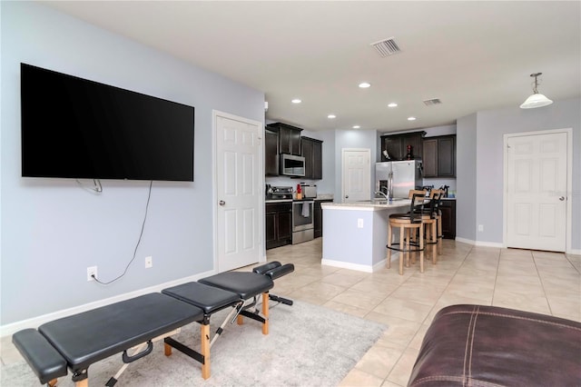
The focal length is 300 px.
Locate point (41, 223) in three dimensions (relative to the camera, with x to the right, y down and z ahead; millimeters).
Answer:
(-1994, 243, 2383)

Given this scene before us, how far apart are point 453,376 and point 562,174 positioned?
5929mm

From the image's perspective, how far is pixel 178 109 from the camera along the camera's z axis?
3.24 metres

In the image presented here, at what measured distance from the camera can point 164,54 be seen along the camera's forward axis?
321cm

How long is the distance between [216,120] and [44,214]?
206 centimetres

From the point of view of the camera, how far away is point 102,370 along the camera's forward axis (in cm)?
183

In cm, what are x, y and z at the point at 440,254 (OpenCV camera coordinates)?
(249, 102, 493)

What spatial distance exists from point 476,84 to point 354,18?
2.59 m

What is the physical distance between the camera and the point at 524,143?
532cm

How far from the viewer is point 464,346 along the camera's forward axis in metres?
1.02

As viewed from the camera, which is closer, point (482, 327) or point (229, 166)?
point (482, 327)

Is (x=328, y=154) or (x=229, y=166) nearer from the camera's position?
(x=229, y=166)

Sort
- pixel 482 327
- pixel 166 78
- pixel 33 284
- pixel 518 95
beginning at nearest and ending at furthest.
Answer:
pixel 482 327, pixel 33 284, pixel 166 78, pixel 518 95

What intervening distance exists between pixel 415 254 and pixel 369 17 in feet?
12.1

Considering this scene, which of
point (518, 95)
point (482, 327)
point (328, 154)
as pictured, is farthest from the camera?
point (328, 154)

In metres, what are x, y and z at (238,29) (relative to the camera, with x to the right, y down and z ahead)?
(-0.48, -1.51, 2.74)

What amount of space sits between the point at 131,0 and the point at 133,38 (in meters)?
0.65

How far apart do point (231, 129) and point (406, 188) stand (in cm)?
451

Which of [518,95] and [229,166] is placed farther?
[518,95]

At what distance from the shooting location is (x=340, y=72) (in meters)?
3.73

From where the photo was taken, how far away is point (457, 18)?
2557 millimetres

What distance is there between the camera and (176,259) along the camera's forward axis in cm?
333

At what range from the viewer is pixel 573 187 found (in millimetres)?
4945
